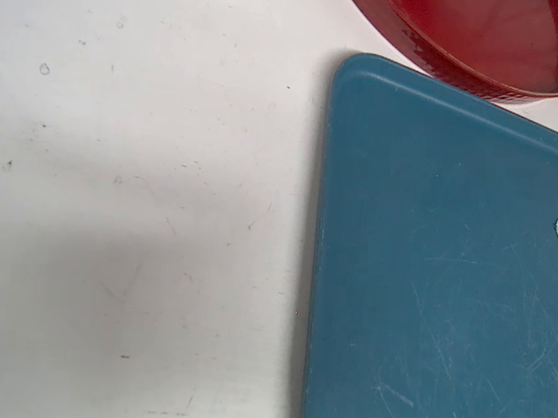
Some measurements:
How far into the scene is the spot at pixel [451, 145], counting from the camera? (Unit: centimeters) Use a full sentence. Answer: The range from the camera to the spot at pixel [451, 145] is 29.2 centimeters.
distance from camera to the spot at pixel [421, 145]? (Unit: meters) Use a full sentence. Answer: The distance between the lens and the spot at pixel [421, 145] is 0.281 meters.
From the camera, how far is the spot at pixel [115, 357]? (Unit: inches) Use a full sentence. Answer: From where the picture was taken, the spot at pixel [115, 357] is about 7.3 inches away.
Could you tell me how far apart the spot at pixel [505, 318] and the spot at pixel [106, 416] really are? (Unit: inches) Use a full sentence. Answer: A straight line from the spot at pixel [505, 318] to the spot at pixel [106, 416] would be 8.6 inches long.
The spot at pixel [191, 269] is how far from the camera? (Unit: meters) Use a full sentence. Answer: The distance from the camera to the spot at pixel [191, 269] is 0.208 meters.
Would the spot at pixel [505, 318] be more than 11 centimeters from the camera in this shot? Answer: Yes
